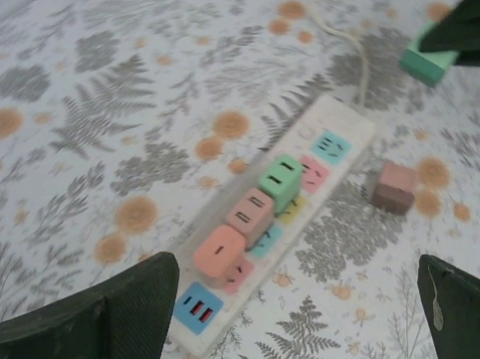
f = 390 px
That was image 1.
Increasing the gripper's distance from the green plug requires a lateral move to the left.
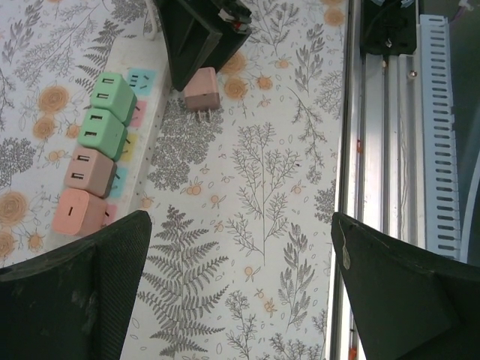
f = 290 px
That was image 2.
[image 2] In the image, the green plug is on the left.
